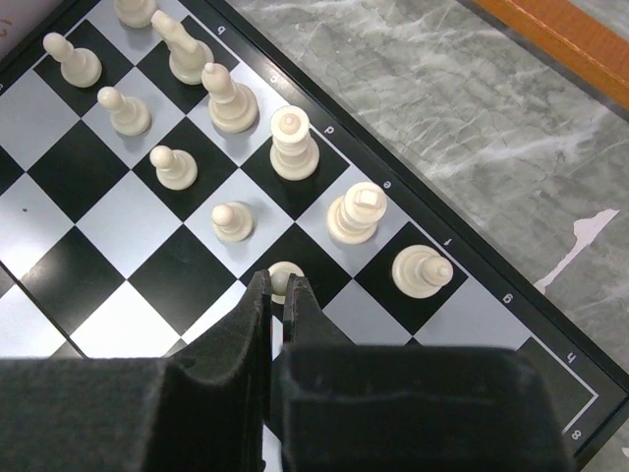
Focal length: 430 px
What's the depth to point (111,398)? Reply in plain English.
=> 31 mm, roughly.
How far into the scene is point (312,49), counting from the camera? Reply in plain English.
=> I'd estimate 193 mm.
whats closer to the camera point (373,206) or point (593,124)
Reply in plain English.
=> Point (373,206) is the nearer one.
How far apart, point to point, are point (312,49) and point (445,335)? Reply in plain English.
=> Estimated: 136 mm.
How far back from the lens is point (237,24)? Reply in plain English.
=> Its depth is about 178 mm.
